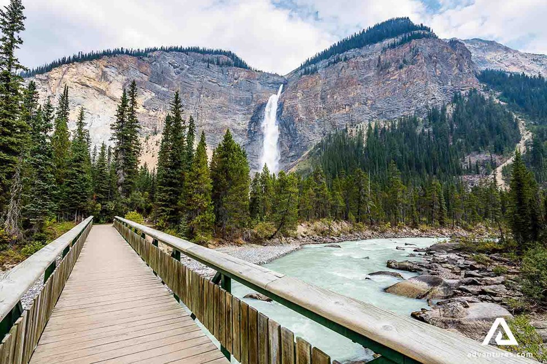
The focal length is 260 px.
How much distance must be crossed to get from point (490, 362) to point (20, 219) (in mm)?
22299

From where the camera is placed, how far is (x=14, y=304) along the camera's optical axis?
5.23 feet

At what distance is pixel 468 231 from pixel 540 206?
32321 mm

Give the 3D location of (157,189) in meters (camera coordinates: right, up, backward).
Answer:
(-11.68, -0.80, -25.83)

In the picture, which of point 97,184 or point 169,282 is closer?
point 169,282

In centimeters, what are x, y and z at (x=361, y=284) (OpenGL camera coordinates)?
(442, -515, -1292)

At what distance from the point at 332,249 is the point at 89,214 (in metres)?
28.9

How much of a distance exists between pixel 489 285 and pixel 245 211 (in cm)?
1890

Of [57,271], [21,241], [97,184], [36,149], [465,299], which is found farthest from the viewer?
[97,184]

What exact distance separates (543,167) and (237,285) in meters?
108

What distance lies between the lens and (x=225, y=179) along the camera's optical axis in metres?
23.9

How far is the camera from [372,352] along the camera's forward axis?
21.9 ft

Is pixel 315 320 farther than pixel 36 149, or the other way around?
pixel 36 149

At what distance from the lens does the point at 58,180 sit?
2803cm

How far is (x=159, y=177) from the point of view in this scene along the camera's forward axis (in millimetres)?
25500

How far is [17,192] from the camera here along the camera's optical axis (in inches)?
611

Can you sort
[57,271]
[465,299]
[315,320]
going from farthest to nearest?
1. [465,299]
2. [57,271]
3. [315,320]

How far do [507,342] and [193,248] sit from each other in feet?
10.6

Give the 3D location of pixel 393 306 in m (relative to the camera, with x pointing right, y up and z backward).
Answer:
(4.55, -4.69, -9.69)

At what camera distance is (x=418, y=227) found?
169 ft

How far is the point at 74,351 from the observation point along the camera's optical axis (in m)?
2.71

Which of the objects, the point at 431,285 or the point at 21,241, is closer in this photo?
the point at 431,285

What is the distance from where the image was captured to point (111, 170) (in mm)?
37062
